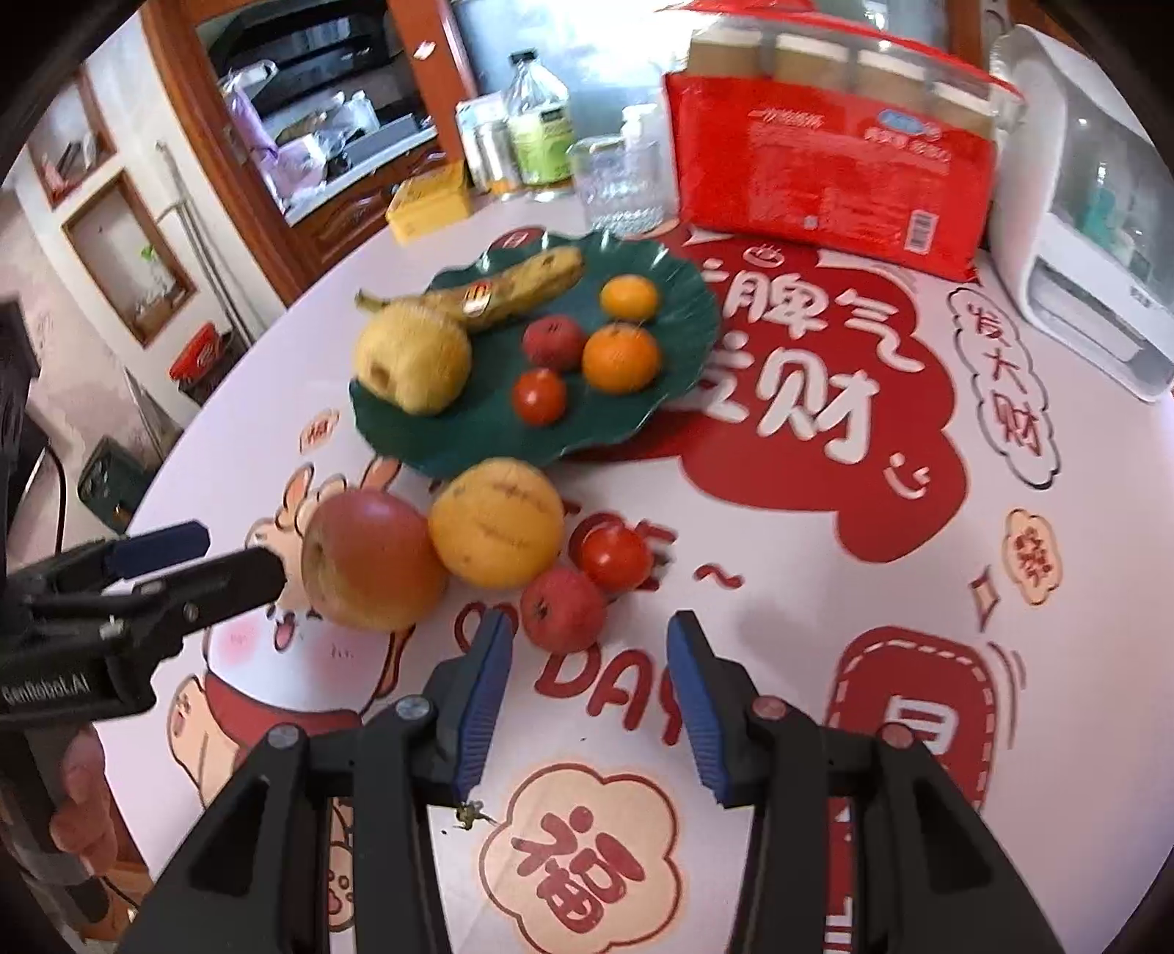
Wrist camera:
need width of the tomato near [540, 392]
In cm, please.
2.9 cm
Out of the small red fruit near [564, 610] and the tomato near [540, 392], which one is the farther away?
The tomato
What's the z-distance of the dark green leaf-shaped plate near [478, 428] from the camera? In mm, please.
244 mm
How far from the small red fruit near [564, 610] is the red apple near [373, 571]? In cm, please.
7.5 cm
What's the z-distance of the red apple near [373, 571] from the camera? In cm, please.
15.7 cm
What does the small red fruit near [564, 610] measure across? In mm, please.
32 mm
